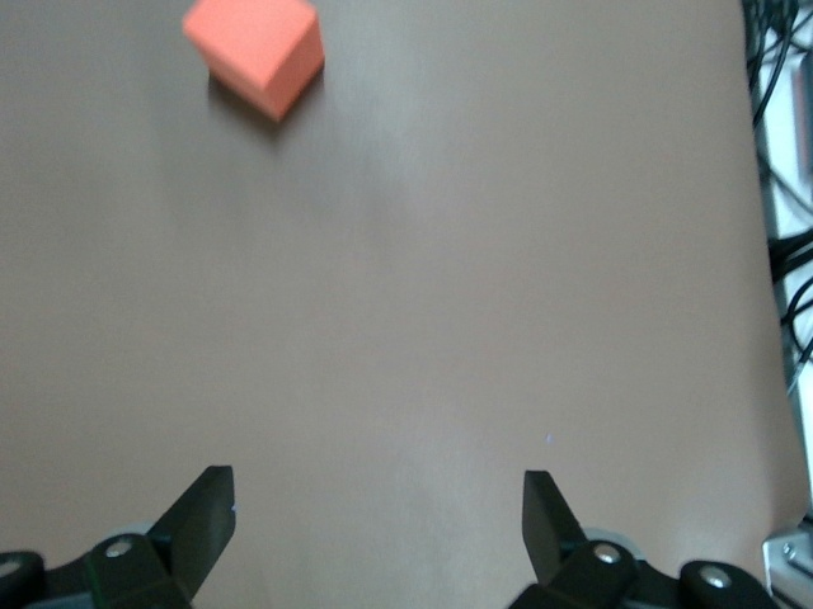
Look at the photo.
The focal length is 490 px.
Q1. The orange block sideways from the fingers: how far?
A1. left by 0.085m

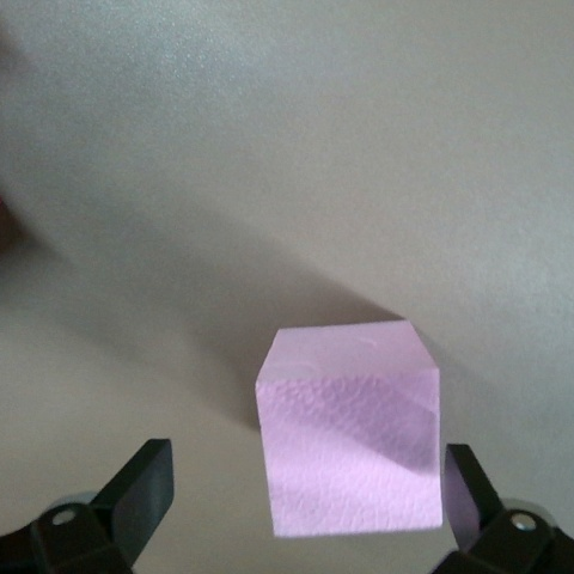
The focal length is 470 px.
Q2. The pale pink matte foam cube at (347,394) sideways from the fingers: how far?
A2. right by 0.013m

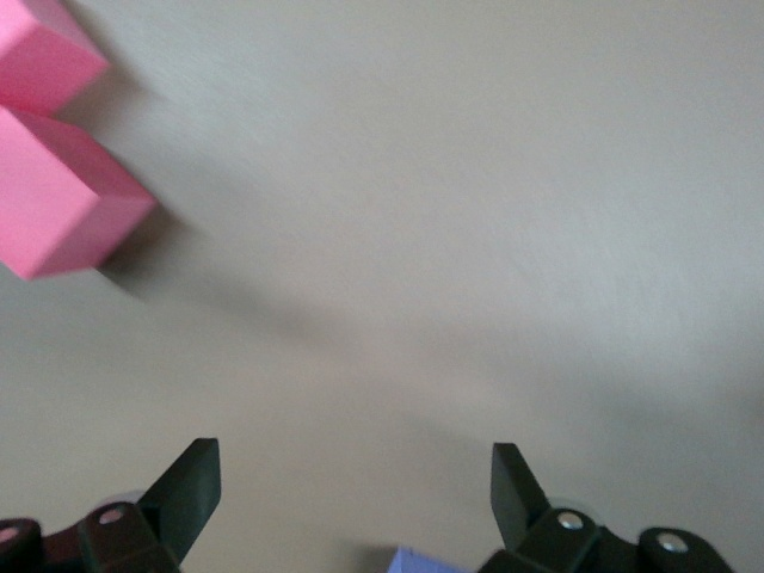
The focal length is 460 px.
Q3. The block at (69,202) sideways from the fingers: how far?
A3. left by 0.145m

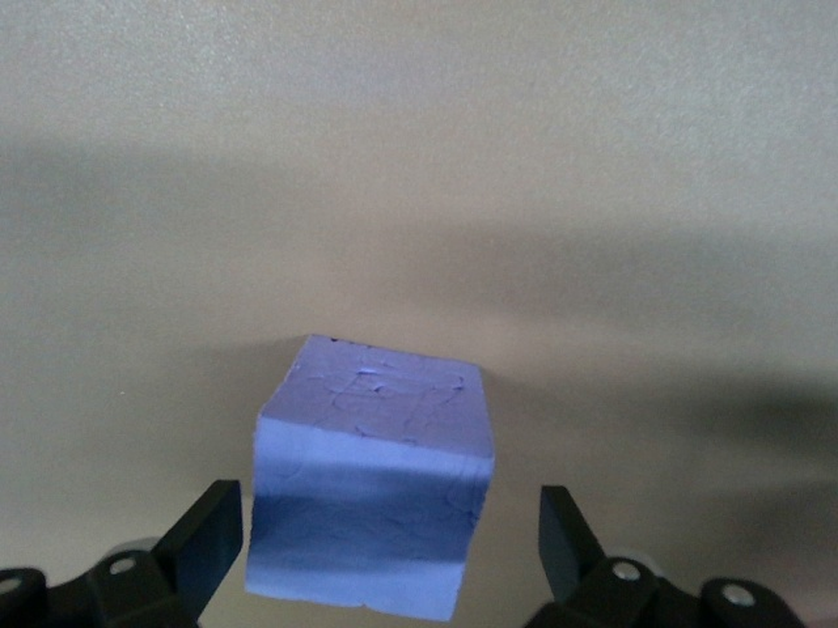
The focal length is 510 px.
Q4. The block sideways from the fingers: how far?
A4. left by 0.002m

